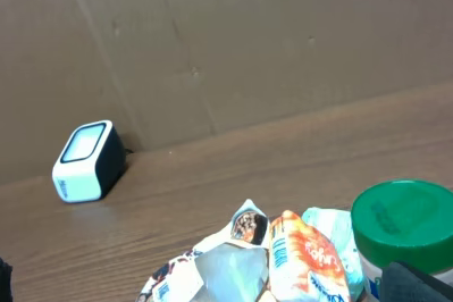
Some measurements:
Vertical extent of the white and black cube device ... 3.3 inches
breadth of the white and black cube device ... 5.0 inches
